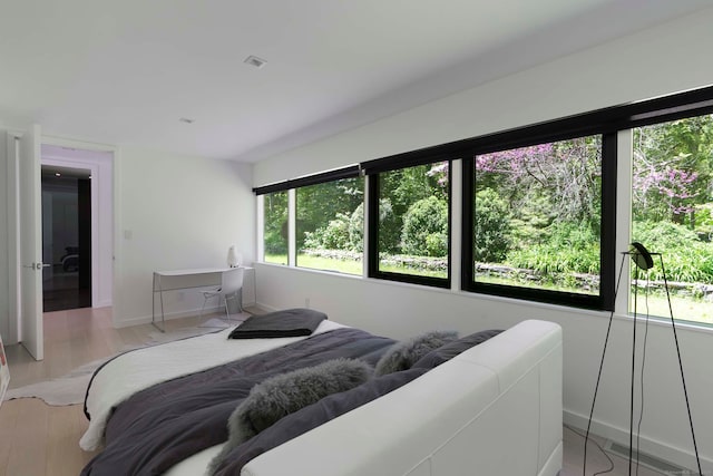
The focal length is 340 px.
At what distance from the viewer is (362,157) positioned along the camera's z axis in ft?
11.7

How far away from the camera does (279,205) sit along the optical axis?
207 inches

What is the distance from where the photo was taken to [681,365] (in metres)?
1.78

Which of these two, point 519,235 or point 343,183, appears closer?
point 519,235

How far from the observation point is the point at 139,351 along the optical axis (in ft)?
6.68

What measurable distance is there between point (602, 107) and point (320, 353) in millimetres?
2167

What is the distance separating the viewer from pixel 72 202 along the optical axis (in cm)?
611

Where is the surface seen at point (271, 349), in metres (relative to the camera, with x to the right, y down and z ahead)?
(-0.51, 0.67, 2.06)

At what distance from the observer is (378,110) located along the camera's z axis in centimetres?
322

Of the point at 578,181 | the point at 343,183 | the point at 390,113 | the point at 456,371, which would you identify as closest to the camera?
the point at 456,371

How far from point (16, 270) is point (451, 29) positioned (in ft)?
15.8

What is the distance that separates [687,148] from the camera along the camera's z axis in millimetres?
1879

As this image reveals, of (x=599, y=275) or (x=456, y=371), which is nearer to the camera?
(x=456, y=371)

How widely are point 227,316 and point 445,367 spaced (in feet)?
14.1

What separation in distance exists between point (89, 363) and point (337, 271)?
2.59 m

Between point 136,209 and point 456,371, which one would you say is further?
point 136,209

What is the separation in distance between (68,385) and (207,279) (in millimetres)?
2193

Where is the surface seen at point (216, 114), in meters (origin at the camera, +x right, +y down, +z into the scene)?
(-1.37, -1.21, 3.37)

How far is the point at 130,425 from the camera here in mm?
1354

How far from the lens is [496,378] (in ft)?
3.77

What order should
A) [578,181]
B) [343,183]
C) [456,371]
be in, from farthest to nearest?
1. [343,183]
2. [578,181]
3. [456,371]

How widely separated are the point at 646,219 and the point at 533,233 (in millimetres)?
633

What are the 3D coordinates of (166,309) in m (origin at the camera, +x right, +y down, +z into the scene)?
(-2.66, 1.00, 4.82)
